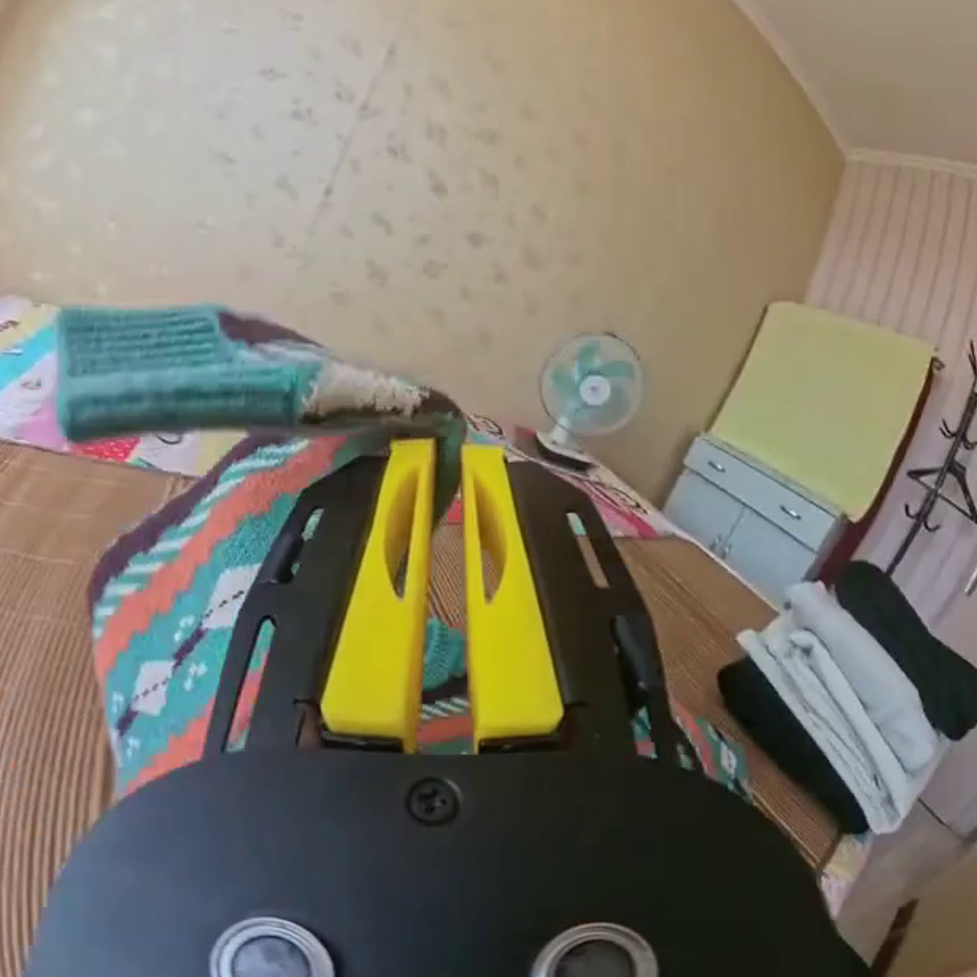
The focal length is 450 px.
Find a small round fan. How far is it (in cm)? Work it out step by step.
Location: (593, 386)
Edges: (543, 397), (638, 402)
Size in pixels = √((638 − 543)² + (402 − 397)²) = 95 px
Physical size ≈ 40.1 cm
Depth = focal length × physical size / size in pixels = 450 × 40.1 / 95 = 189.9 cm
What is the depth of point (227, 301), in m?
1.461
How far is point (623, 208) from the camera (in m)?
1.823
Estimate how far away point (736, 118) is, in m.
1.760
